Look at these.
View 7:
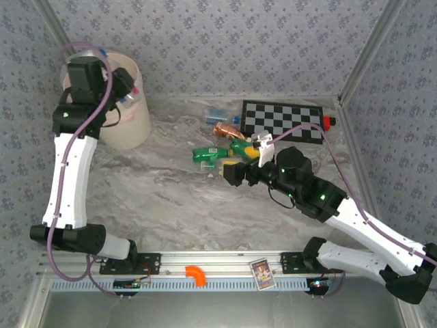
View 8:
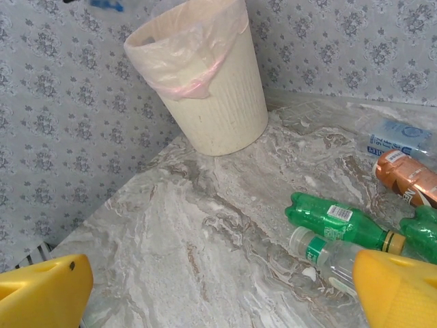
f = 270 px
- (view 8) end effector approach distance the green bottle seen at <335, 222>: 23.3cm
